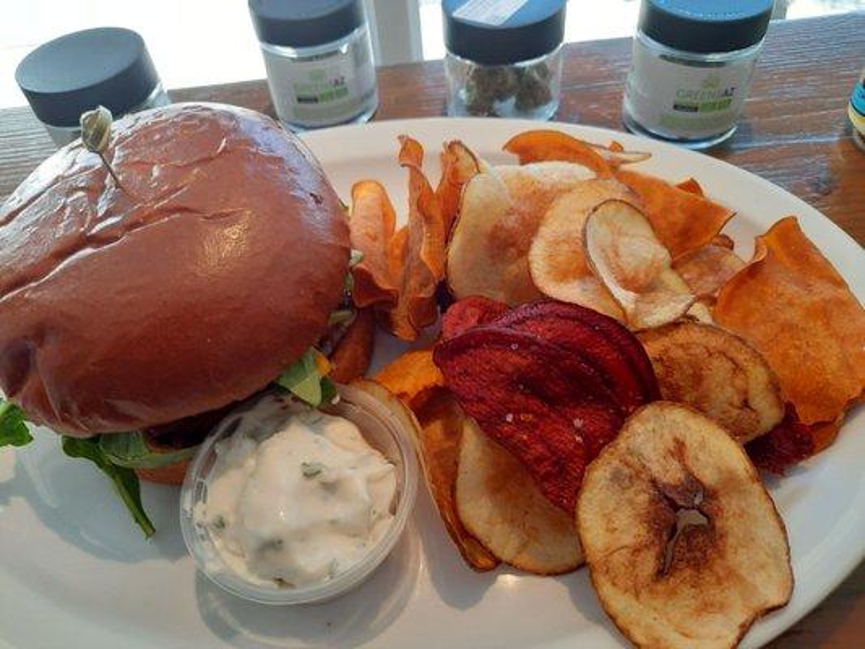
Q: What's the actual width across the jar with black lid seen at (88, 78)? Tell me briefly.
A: For the jar with black lid seen at (88, 78), the width is 4.9 centimeters.
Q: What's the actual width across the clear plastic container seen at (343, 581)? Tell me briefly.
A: For the clear plastic container seen at (343, 581), the width is 6.9 centimeters.
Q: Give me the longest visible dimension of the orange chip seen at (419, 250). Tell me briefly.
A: The estimate for the length of the orange chip seen at (419, 250) is 6.1 centimeters.
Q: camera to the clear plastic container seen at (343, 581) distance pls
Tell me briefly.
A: The clear plastic container seen at (343, 581) lies at roughly 32.2 centimeters from the camera.
